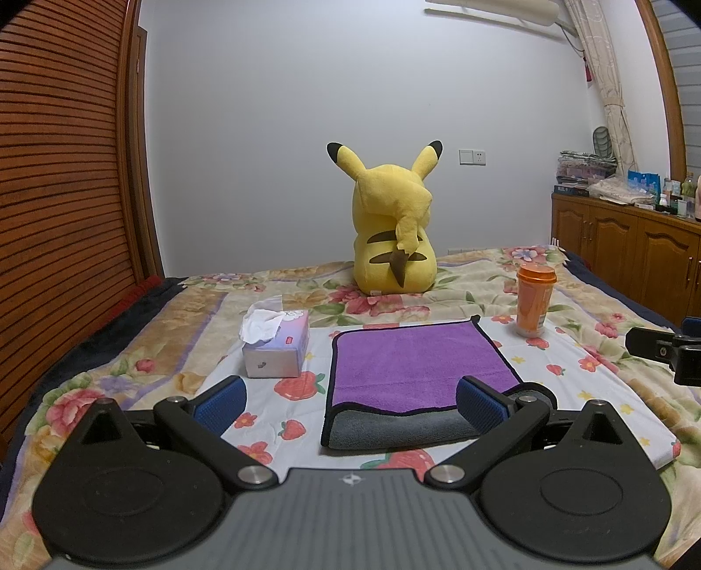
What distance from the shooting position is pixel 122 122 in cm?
68.4

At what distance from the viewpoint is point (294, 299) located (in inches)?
36.28

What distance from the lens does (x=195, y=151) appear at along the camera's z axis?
1.613 metres

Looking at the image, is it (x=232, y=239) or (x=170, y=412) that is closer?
(x=170, y=412)

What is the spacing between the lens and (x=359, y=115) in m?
1.610

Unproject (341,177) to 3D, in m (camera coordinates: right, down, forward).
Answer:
(-0.071, -0.700, 1.734)

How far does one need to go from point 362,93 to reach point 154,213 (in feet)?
4.777

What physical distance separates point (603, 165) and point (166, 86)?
2701mm

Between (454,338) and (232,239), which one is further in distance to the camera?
(232,239)

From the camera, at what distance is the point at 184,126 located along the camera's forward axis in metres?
1.545

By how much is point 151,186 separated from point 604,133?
2.959 meters

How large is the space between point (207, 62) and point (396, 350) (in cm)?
198.2

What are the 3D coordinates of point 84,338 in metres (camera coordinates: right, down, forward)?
(-0.649, 0.086, 0.580)

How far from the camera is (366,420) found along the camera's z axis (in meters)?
0.364

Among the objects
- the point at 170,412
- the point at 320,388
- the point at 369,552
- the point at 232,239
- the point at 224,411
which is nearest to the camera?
the point at 369,552

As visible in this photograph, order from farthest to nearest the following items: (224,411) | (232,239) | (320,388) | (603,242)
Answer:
(232,239) > (603,242) > (320,388) > (224,411)

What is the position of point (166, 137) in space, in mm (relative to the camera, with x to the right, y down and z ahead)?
(-1142, -1008, 1557)

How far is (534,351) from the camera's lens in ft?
1.730

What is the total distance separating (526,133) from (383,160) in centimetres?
96.1

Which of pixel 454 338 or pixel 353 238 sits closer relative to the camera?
pixel 454 338

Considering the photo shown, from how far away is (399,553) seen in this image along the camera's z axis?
39mm

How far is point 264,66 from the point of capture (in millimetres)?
1458

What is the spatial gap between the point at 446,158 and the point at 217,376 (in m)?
1.727
